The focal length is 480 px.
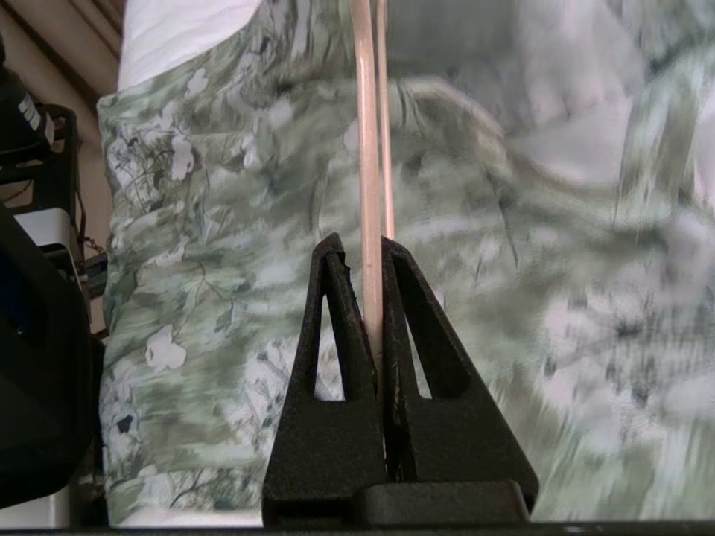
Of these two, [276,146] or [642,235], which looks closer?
[642,235]

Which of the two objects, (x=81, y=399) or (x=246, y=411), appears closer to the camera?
(x=246, y=411)

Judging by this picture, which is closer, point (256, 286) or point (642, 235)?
point (642, 235)

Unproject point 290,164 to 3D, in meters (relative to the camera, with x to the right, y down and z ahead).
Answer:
(-0.062, -0.094, 0.437)

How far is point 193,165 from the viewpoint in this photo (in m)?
0.48

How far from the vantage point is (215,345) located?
364 mm

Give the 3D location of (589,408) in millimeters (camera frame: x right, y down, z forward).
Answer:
(125, 76, 267)

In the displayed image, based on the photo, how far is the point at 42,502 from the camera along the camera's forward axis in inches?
13.87

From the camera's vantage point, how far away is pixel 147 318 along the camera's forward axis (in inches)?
15.97

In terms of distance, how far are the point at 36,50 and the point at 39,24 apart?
0.241 feet

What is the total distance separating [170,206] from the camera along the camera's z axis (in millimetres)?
459

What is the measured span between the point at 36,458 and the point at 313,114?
0.39 m

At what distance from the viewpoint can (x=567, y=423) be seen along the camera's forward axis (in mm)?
267

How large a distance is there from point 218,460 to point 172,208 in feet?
0.82

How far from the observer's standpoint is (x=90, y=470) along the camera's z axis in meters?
0.41

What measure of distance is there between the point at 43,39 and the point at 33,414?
4.439 feet

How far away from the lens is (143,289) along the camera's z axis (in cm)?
41.0

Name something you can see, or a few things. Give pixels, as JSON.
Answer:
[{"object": "wire", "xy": [369, 149]}]
